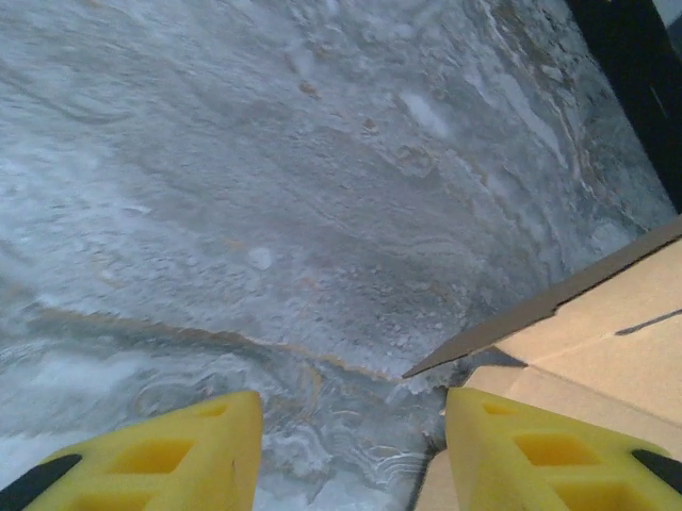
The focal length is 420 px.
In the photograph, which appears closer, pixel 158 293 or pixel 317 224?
pixel 158 293

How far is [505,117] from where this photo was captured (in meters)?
0.239

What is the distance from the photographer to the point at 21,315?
15.6 cm

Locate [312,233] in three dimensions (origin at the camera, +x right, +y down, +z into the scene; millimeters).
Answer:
(-16, -11, 197)

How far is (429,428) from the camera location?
218 millimetres

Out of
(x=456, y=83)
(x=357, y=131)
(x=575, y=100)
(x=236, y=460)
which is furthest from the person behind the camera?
(x=575, y=100)

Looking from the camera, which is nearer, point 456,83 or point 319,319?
point 319,319

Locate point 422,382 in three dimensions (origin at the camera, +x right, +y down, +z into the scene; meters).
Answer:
(0.040, 0.066, 0.216)

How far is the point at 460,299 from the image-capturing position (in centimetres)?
22.6

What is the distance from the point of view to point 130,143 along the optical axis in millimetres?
170

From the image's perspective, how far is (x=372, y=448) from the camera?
0.675 feet

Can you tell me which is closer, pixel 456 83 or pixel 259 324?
pixel 259 324

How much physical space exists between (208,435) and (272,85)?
0.535 ft

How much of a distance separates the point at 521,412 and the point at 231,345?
5.33 inches

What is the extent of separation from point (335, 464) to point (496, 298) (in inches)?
4.82

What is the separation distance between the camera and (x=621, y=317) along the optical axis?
163 millimetres

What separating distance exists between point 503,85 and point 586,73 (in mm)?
69

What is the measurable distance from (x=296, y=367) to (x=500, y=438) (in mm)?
136

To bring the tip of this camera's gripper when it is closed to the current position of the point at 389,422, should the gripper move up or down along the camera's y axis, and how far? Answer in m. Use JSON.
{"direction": "down", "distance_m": 0.048}

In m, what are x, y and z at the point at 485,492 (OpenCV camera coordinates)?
(0.023, 0.040, 0.070)

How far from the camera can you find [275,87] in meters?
0.191

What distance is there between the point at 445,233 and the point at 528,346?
6.9cm

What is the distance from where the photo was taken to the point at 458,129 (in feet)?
0.745

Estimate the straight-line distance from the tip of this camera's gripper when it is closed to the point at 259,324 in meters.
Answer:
0.103

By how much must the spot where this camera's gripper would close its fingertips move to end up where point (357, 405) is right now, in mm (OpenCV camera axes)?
(4, 38, 110)

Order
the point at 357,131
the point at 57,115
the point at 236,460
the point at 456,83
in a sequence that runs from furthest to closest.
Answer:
1. the point at 456,83
2. the point at 357,131
3. the point at 57,115
4. the point at 236,460

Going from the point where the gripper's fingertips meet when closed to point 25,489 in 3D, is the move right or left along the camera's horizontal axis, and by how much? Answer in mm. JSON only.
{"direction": "left", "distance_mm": 45}
